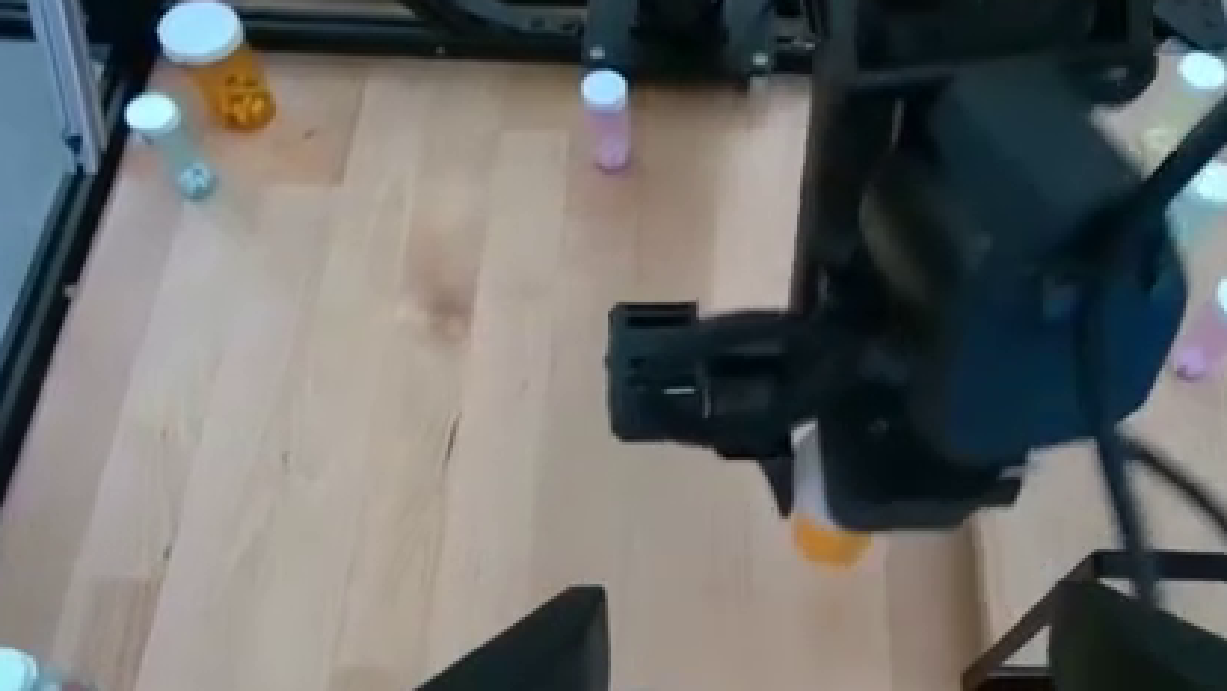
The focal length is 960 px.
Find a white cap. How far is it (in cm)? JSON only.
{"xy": [200, 28], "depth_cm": 56.4}
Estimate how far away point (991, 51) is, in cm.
21.8
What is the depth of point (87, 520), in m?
0.504
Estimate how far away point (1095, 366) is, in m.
0.214
